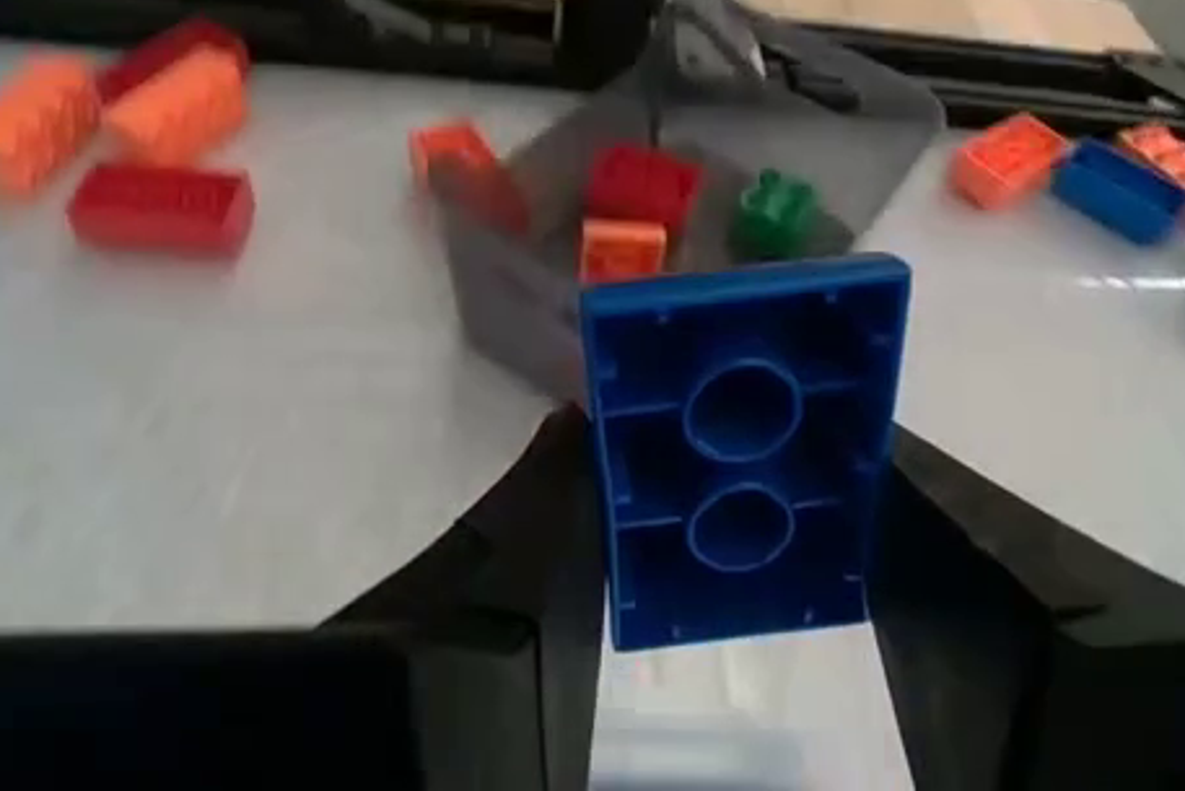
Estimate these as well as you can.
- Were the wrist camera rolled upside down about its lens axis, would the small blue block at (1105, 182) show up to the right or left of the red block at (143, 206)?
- left
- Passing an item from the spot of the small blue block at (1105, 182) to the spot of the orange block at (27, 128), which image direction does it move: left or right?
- left
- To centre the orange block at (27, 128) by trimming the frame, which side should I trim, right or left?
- right
